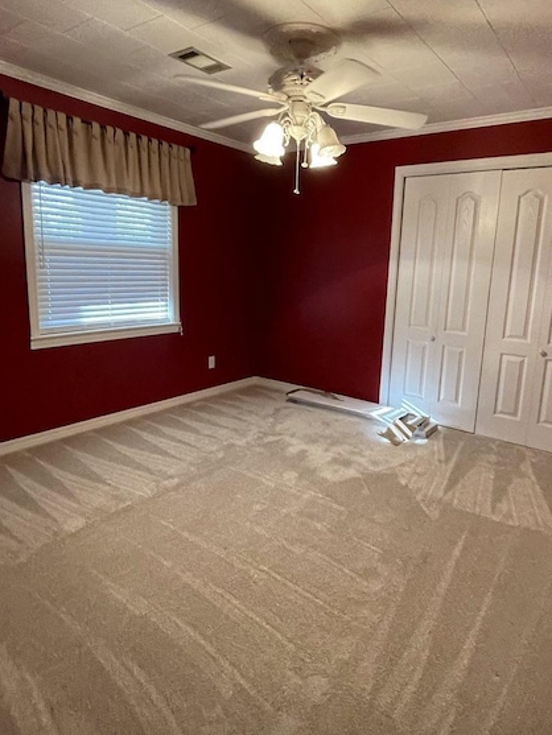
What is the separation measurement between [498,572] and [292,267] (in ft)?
11.2

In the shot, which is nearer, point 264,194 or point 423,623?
point 423,623

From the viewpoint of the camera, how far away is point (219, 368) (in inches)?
188

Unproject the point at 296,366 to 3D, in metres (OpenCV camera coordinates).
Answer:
(0.24, -0.03, 4.88)

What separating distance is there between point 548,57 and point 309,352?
10.2 feet

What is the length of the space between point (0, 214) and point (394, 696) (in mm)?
3369

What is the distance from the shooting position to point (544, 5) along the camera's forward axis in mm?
1834

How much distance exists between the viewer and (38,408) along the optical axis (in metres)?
3.45

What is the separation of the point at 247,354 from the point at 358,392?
135cm

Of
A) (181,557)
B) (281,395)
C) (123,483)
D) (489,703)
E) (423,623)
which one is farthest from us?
(281,395)

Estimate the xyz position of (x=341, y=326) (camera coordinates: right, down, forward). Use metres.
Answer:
(0.66, -0.41, 4.46)

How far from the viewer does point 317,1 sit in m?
1.93

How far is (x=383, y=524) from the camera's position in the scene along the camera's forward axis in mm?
2455

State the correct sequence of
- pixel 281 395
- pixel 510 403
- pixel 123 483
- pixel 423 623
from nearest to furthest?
pixel 423 623 → pixel 123 483 → pixel 510 403 → pixel 281 395

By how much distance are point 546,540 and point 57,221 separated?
3675 millimetres

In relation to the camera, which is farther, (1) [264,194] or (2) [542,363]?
(1) [264,194]

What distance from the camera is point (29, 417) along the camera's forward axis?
3407mm

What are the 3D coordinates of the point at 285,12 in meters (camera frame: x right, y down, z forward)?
(0.05, -1.64, 2.03)

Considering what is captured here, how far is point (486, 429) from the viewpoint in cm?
365

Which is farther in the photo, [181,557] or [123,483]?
[123,483]

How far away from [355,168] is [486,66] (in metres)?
1.69

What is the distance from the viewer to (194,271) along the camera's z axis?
14.1 feet

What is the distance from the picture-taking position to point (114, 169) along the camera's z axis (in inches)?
135
